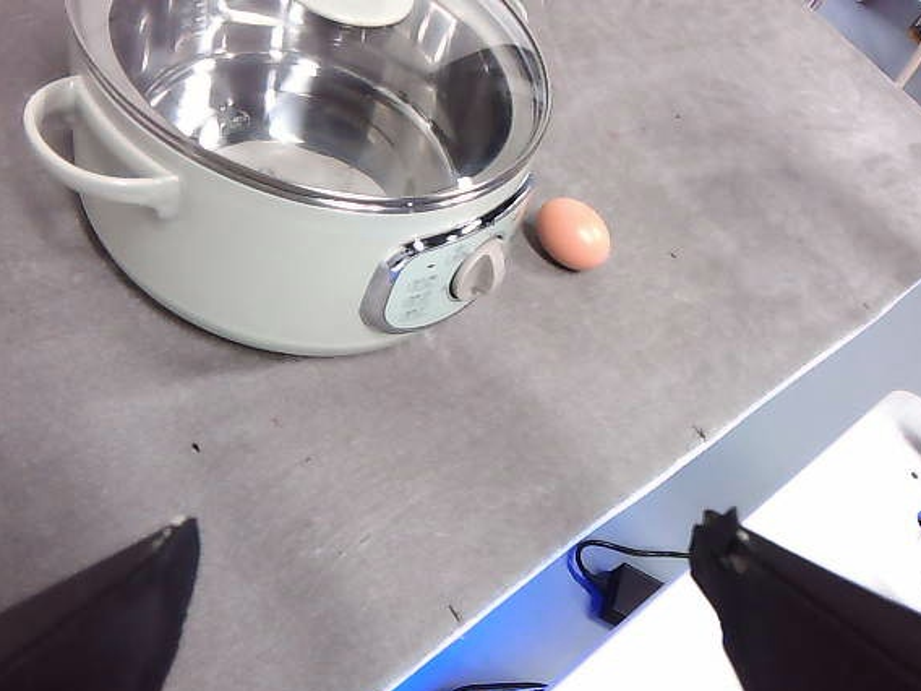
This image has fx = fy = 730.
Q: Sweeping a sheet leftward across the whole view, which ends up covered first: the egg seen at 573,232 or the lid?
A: the egg
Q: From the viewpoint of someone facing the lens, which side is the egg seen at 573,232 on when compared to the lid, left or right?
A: left
